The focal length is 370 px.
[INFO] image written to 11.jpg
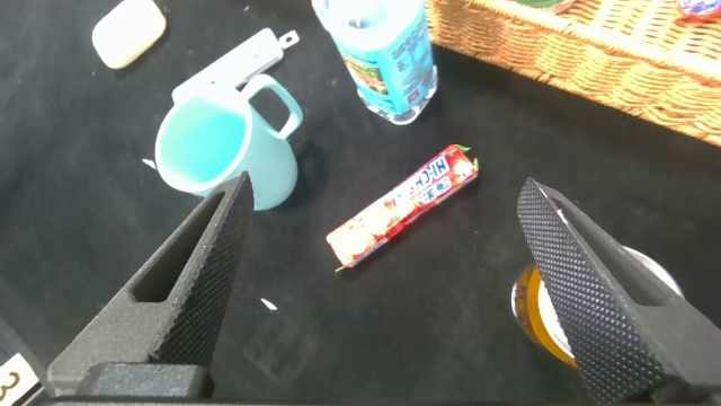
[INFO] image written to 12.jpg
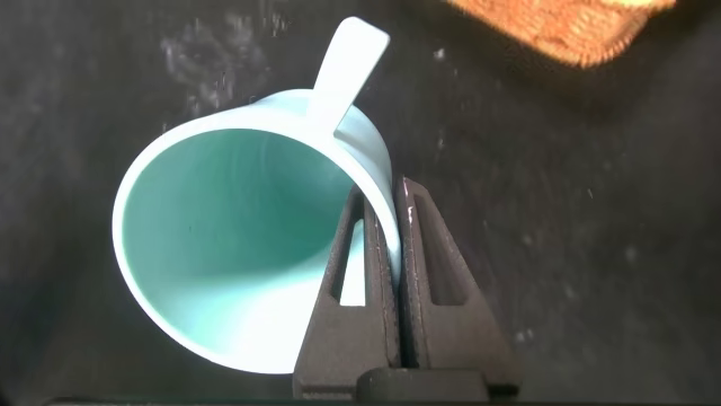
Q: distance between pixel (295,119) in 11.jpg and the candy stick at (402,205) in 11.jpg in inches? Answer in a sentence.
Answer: A straight line from pixel (295,119) in 11.jpg to the candy stick at (402,205) in 11.jpg would be 4.7 in long.
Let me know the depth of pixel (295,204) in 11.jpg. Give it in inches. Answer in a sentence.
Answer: The distance from the camera to pixel (295,204) in 11.jpg is 12.9 in.
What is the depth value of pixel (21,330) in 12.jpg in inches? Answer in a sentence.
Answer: The range from the camera to pixel (21,330) in 12.jpg is 12.3 in.
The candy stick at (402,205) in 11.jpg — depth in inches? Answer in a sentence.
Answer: From the look of it, the candy stick at (402,205) in 11.jpg is 11.2 in from the camera.
